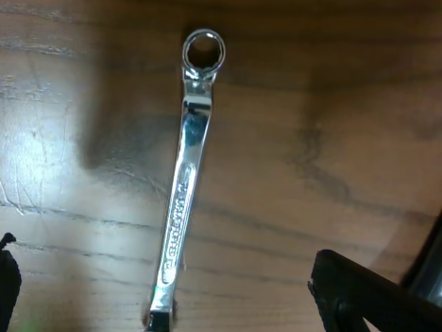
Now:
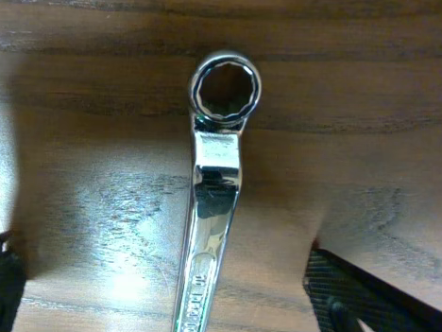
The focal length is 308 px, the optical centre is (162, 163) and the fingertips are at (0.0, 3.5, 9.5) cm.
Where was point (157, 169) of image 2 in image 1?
[157, 111]
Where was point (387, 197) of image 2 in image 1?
[311, 138]
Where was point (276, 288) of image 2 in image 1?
[237, 208]
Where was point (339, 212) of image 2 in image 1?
[279, 148]
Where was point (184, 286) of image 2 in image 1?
[172, 193]
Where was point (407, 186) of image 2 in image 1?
[324, 131]
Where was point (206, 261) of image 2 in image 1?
[188, 170]
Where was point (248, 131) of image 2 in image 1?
[217, 84]
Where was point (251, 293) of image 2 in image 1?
[219, 212]
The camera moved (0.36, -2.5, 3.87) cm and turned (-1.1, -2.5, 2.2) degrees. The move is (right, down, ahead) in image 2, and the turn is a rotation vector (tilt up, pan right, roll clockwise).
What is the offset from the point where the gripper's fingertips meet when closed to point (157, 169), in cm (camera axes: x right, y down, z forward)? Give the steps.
Same point in image 1: (157, 111)
Lens distortion: small
Corrected for the turn = (157, 111) rotated by (1.1, 2.5, -2.2) degrees = (168, 105)
Disparity in y = 105 - 169 = -64 px
Pixels from centre = 105 - 163 = -58 px
Depth = (focal length * move down - pixels from centre * move ahead) / disparity = (308 * (-2.5) - (-58) * 3.87) / (-64) = (-770 - (-224.46)) / (-64) = -545.54 / (-64) = 8.5 cm
Right of the camera = (x - centre x) * depth / focal length = (157 - 162) * 8.5 / 308 = -0.1 cm
Down from the camera = (y - centre y) * depth / focal length = (169 - 163) * 8.5 / 308 = 0.2 cm
From the fingertips = (right, down, depth) - fingertips = (-0.1, 0.2, 8.5) - (0.0, 3.5, 9.5) = (-0.1, -3.3, -1.0) cm
Between the fingers? no
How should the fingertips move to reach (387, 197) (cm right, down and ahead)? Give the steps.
Same point in image 1: (311, 138)
Lens distortion: small
Corrected for the turn = (311, 138) rotated by (1.1, 2.5, -2.2) degrees = (327, 125)
Disparity in y = 125 - 197 = -72 px
Pixels from centre = 125 - 163 = -38 px
Depth = (focal length * move down - pixels from centre * move ahead) / disparity = (308 * (-2.5) - (-38) * 3.87) / (-72) = (-770 - (-147.06)) / (-72) = -622.94 / (-72) = 8.7 cm
Right of the camera = (x - centre x) * depth / focal length = (387 - 162) * 8.7 / 308 = 6.4 cm
Down from the camera = (y - centre y) * depth / focal length = (197 - 163) * 8.7 / 308 = 1.0 cm
From the fingertips = (right, down, depth) - fingertips = (6.4, 1.0, 8.7) - (0.0, 3.5, 9.5) = (6.4, -2.5, -0.8) cm
Between the fingers? no
